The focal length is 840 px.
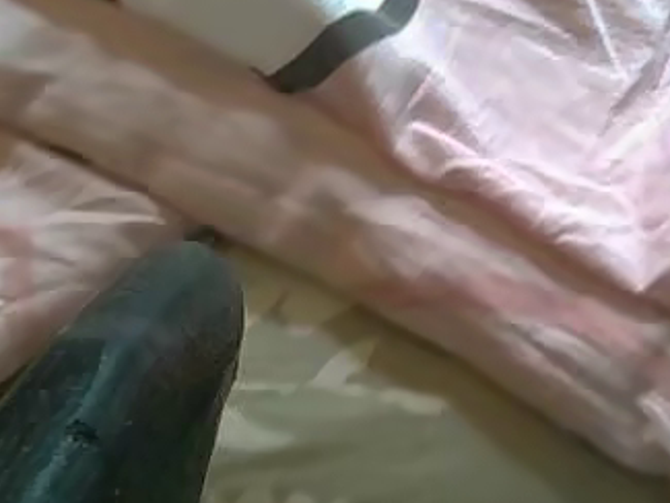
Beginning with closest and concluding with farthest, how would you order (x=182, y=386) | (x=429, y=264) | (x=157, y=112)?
(x=182, y=386), (x=429, y=264), (x=157, y=112)

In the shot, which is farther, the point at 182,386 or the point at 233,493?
the point at 233,493

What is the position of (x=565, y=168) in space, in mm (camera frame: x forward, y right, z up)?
(240, 69, 25)

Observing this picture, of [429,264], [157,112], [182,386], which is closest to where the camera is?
[182,386]

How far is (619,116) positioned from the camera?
0.823ft

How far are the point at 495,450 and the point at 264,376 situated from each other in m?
0.073

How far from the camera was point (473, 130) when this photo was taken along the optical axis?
0.796ft

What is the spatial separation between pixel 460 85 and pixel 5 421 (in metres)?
0.203

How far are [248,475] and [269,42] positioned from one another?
0.421 ft

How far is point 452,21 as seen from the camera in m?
0.260

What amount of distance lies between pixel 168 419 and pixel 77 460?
0.046 ft

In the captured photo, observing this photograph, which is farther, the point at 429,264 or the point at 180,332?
the point at 429,264

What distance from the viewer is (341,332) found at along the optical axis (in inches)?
9.94

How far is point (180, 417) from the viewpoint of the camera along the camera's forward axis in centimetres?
8.1

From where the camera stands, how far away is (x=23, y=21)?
268 millimetres

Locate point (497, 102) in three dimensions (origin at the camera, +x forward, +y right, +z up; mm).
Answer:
(249, 50, 46)

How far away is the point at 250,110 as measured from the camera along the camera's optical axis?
0.252 metres

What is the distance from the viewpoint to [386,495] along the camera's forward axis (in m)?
0.244

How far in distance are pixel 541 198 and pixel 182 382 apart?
171 millimetres

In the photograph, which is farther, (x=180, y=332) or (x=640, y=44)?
(x=640, y=44)

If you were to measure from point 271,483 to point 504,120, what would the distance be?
130 mm

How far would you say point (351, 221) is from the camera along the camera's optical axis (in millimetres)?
243

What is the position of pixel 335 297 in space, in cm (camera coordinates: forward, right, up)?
(25.5, 0.0, -1.4)
